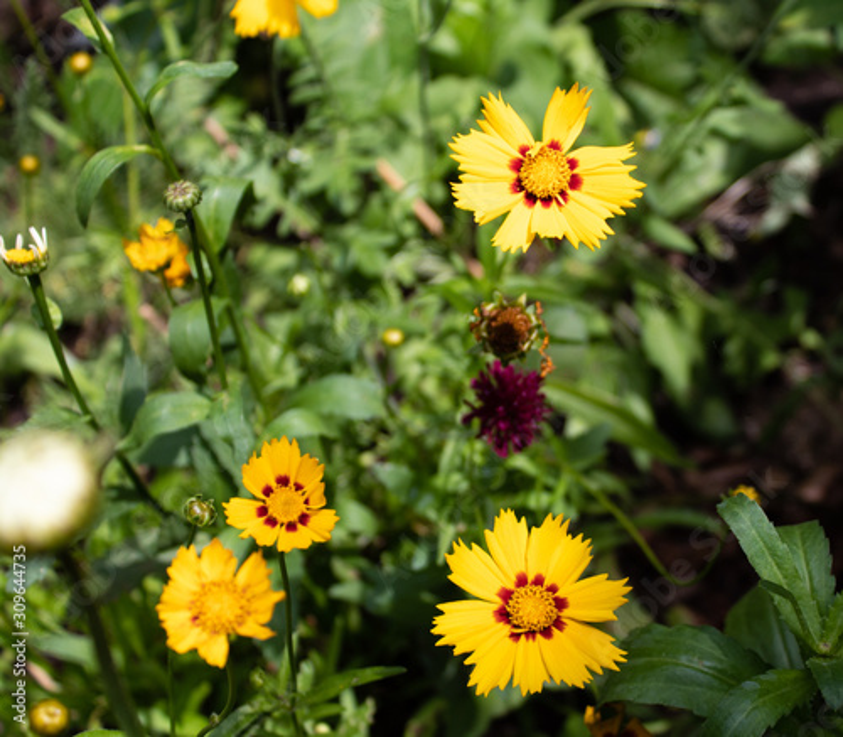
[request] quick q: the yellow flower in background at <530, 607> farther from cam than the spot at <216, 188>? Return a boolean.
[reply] false
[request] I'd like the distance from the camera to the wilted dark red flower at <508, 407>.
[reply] approximately 30.2 cm
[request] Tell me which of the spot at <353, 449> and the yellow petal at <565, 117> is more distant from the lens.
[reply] the spot at <353, 449>
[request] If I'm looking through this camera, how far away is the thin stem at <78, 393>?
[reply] approximately 30.1 cm
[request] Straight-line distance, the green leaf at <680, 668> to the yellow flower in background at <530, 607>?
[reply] approximately 4.0 cm
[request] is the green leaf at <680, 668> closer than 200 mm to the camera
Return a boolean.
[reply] false
